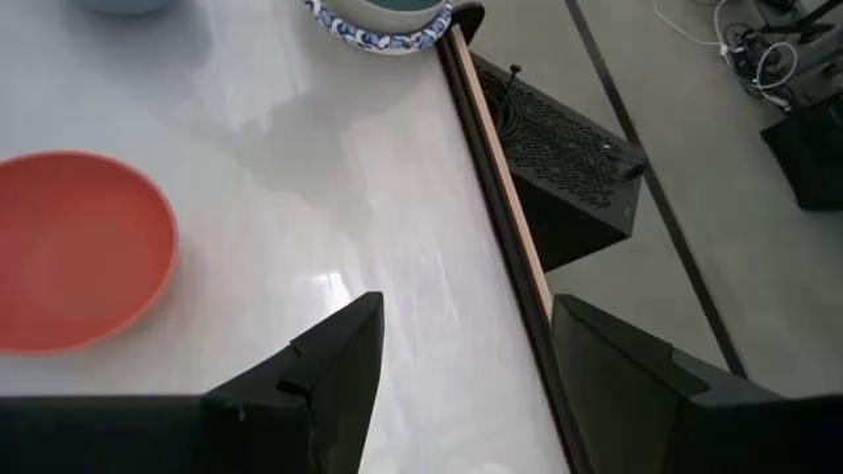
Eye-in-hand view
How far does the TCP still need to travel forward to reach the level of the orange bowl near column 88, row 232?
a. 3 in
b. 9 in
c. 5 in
b.

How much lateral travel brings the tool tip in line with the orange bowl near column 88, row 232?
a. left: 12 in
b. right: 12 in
a.

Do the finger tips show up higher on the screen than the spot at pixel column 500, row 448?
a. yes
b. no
a.

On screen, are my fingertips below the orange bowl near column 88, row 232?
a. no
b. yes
b.

